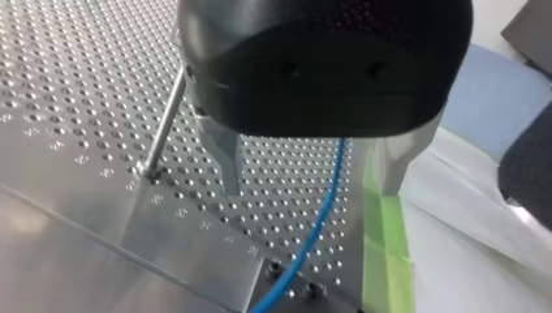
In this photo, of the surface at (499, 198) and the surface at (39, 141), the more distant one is the surface at (499, 198).
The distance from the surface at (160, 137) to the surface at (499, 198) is 676 mm.
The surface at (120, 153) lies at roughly 310 mm from the camera.
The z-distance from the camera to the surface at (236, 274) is 271 mm.
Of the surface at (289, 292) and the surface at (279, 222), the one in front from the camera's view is the surface at (289, 292).
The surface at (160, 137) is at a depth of 291 mm.
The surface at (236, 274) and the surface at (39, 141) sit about 167 mm from each other.
